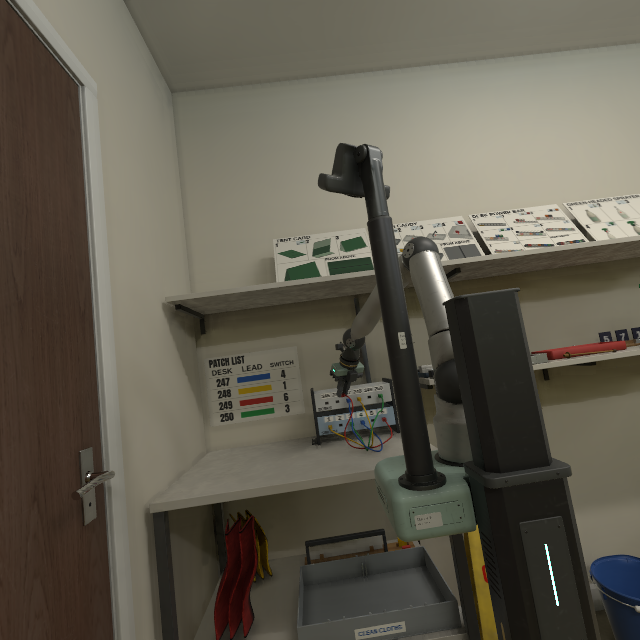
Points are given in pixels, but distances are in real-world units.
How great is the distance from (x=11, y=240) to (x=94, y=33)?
0.82 metres

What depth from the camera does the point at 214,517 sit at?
5.011ft

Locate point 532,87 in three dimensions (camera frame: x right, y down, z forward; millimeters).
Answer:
(1079, -1181, 1812)

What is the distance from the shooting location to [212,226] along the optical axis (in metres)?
1.68

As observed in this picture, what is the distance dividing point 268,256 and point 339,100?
87.1 centimetres

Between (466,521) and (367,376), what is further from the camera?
(367,376)

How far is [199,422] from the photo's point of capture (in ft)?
4.99

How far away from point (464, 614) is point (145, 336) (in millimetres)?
1209

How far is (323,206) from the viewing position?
5.603 feet

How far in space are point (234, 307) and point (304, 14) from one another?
123.7cm

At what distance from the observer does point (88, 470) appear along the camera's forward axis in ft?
2.50

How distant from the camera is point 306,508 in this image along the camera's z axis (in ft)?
5.05

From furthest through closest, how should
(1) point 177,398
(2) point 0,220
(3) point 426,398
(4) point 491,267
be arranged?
(3) point 426,398 > (4) point 491,267 > (1) point 177,398 > (2) point 0,220

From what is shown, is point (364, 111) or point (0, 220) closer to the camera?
point (0, 220)

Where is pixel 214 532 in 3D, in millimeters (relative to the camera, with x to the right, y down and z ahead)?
(-449, 905, 1520)

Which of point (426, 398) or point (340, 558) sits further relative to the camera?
point (426, 398)

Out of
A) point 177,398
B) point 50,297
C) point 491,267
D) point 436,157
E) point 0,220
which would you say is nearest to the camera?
point 0,220

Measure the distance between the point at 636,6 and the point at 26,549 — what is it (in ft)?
9.37

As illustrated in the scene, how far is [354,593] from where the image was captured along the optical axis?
1183 mm

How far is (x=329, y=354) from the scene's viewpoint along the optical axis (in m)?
1.62

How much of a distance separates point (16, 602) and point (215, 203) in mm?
1512

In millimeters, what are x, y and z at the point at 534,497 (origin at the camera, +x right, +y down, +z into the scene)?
(347, 287, 578)

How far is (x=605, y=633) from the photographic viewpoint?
4.566 feet
